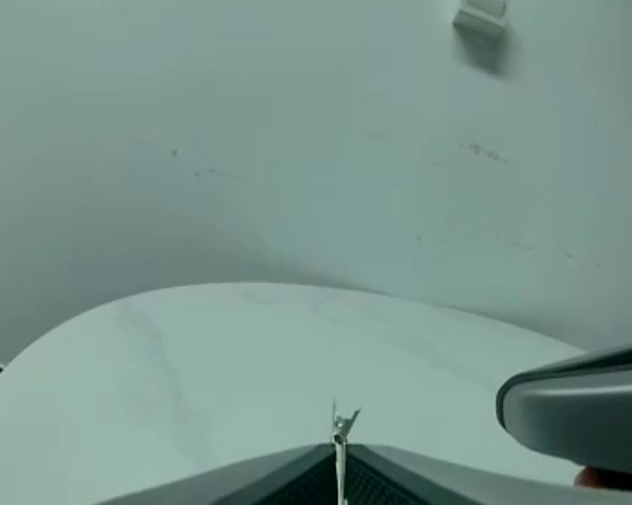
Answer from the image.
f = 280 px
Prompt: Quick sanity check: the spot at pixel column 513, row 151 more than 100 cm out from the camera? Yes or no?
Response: no

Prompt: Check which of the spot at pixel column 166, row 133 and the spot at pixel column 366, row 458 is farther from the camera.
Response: the spot at pixel column 166, row 133

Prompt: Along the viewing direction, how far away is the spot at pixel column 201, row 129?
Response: 50.9 cm

